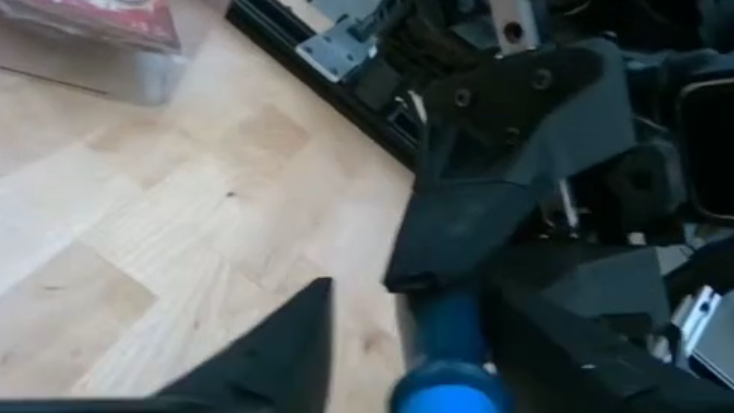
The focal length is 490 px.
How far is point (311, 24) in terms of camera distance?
1.781 ft

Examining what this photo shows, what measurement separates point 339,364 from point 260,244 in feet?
0.286

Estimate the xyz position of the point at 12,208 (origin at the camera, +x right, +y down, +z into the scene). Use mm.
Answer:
(-165, 1, 224)

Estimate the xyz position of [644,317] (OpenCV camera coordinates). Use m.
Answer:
(0.082, 0.033, 0.144)

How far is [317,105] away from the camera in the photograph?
0.454 m

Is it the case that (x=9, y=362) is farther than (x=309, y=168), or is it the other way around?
(x=309, y=168)

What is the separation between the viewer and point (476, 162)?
0.423 feet

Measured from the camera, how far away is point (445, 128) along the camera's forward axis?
0.493 ft

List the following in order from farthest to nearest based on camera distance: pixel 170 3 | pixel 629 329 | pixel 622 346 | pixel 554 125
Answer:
pixel 170 3 > pixel 629 329 > pixel 554 125 > pixel 622 346

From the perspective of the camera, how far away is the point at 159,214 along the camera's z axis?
27.1cm

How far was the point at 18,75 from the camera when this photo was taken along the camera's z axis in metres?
0.273

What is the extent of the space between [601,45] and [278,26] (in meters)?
0.400

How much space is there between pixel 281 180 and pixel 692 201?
0.260 meters

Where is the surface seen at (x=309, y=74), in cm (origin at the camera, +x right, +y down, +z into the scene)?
(-5.4, -12.5, 46.1)

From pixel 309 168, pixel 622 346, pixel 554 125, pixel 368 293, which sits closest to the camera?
pixel 622 346

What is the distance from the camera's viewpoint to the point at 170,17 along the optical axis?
307 millimetres

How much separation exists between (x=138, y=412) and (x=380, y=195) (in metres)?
0.387

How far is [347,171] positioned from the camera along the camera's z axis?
0.412m

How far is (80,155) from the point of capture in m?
0.264

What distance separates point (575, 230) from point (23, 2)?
0.296 meters

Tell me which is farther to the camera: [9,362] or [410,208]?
[9,362]

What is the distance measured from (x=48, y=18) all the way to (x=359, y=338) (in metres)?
0.256
